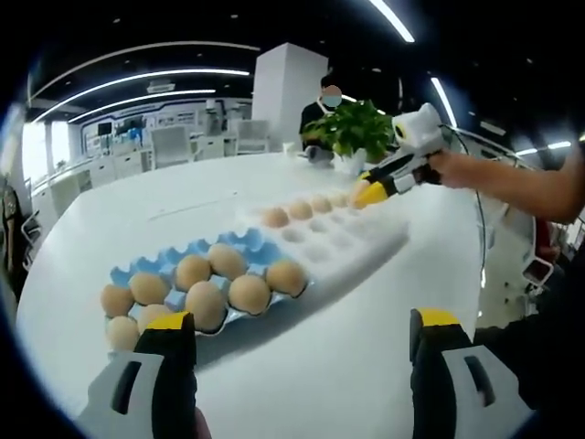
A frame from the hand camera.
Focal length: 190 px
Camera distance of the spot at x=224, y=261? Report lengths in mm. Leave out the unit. 197
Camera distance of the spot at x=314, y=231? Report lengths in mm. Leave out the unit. 308
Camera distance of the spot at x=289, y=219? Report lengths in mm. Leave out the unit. 331
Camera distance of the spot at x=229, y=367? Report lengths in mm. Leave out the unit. 135
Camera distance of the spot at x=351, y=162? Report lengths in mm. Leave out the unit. 781
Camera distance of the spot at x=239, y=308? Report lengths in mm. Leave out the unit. 159
